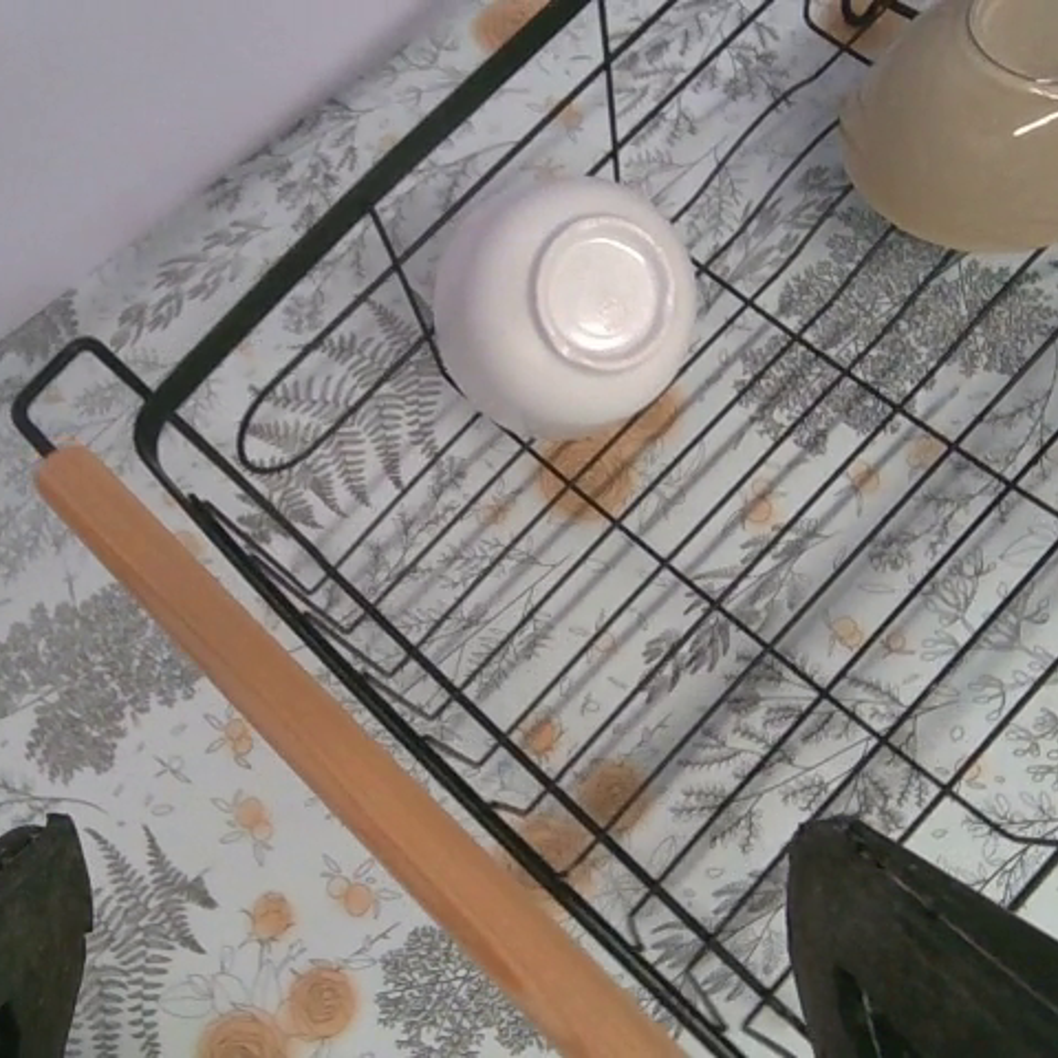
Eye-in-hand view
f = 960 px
1. As the image shows it, is the white bowl at (563, 307) left or right of the rack at (937, 574)? Format: JSON
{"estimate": "left"}
2. Versus the tan bowl at (997, 111), is the white bowl at (563, 307) further right or further left in the image? Format: JSON
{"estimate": "left"}
3. Does the white bowl at (563, 307) have a width below 7.5 cm? Format: JSON
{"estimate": false}
4. vertically in the picture, does the tan bowl at (997, 111) go down or up to reach the rack at (937, 574)? Format: JSON
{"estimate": "down"}
5. For the white bowl at (563, 307) to reach the rack at (937, 574), which vertical direction in the image does it need to move? Format: JSON
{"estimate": "down"}
